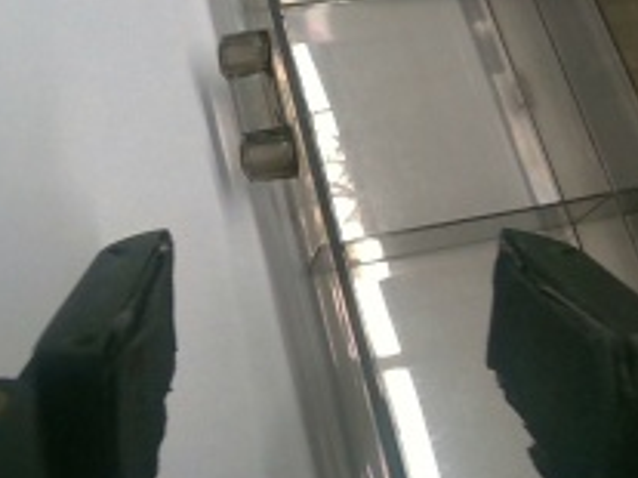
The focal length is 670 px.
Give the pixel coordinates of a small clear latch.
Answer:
(257, 106)

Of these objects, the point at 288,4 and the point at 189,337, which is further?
the point at 288,4

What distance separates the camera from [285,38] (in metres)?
0.148

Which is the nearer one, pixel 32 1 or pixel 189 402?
pixel 189 402

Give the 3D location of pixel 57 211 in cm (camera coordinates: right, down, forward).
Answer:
(-5.9, -0.6, 14.7)

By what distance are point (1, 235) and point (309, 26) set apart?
9.2cm

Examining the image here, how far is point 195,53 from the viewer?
0.546 feet

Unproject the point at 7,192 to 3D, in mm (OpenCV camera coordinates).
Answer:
(-70, -10, 146)

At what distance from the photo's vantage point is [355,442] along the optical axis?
0.144 m

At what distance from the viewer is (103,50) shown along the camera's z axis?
0.161 m

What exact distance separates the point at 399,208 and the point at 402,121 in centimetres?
2.4

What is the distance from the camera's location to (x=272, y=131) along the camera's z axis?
0.145 m

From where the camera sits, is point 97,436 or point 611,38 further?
point 611,38

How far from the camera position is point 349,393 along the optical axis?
0.481ft

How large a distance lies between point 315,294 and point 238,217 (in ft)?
0.082

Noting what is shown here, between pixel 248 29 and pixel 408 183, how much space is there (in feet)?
0.186

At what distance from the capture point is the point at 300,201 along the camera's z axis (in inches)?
6.15

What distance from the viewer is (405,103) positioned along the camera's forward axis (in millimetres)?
173
